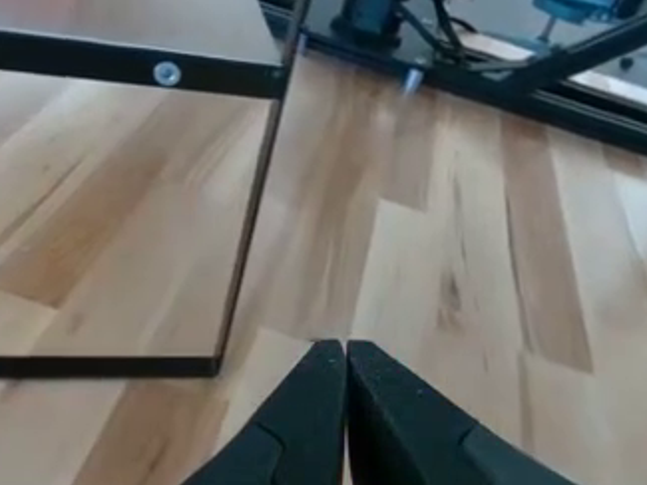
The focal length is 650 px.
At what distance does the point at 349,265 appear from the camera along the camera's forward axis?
366 mm

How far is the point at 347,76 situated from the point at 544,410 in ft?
1.126

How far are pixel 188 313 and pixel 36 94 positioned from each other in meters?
0.210

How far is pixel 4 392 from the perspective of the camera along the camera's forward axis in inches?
9.77

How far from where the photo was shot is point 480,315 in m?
0.362

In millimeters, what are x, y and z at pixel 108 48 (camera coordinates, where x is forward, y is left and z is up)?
(176, 59, 54)

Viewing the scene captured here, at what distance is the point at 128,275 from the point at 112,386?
2.67 inches

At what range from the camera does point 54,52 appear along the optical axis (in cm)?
17.3

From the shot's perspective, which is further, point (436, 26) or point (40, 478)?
point (436, 26)

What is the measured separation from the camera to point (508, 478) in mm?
62

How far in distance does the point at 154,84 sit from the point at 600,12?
9.661 feet

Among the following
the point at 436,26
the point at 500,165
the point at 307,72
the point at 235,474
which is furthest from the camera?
the point at 436,26

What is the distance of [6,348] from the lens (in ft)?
0.865

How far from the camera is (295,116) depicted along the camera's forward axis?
1.588 feet

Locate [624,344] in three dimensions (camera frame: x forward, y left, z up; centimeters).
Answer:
(37.5, -17.2, -5.9)

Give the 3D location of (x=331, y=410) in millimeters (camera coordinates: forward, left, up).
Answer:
(77, -1, -20)

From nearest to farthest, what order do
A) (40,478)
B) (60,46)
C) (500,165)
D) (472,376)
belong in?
(60,46) < (40,478) < (472,376) < (500,165)

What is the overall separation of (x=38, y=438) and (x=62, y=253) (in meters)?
0.105

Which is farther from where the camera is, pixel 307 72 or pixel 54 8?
pixel 307 72

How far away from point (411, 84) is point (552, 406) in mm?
335

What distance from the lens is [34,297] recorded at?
0.946 ft

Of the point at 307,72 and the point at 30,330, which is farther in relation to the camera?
the point at 307,72

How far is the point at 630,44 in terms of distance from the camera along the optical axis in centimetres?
54.2
